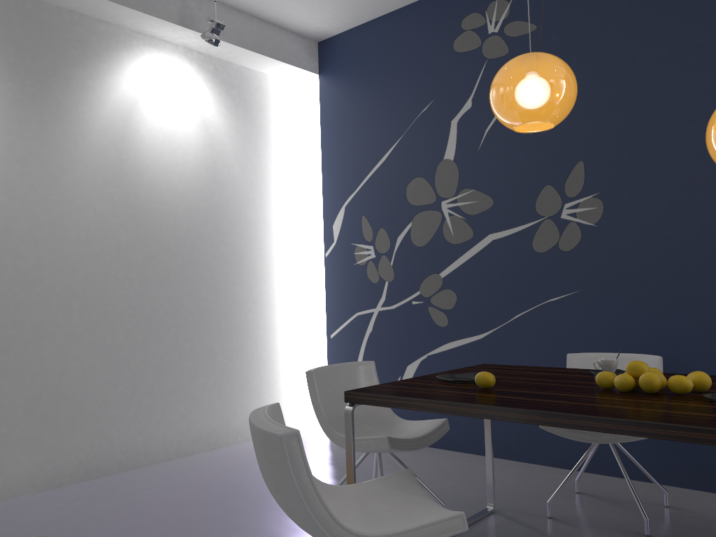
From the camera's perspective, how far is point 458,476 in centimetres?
398

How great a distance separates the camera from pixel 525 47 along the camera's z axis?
169 inches

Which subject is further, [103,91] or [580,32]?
[103,91]

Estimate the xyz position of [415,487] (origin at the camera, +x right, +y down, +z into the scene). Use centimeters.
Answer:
(20, 77, 219)

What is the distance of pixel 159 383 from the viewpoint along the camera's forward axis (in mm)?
4594

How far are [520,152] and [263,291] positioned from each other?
2444 mm

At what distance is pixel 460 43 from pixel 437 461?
3.07 m

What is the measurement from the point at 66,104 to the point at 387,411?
2.95 m

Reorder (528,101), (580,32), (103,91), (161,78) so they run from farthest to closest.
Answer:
(161,78) → (103,91) → (580,32) → (528,101)

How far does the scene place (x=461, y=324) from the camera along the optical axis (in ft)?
15.1

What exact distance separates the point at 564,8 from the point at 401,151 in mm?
1562

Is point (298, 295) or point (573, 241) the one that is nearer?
point (573, 241)

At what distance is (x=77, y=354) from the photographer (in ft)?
13.6

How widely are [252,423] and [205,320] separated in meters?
3.17

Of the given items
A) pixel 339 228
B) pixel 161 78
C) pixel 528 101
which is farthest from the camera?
pixel 339 228

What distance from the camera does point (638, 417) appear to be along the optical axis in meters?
1.84

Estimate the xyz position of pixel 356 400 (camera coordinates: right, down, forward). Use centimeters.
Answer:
(-1, 53, 250)

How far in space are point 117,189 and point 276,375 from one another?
6.80ft

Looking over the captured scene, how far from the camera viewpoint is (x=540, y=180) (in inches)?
166

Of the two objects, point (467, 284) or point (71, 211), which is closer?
point (71, 211)

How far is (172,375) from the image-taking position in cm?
468

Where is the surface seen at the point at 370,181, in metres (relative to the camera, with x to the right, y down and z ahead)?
(0.10, -0.73, 5.21)

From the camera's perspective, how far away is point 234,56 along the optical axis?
5.14m
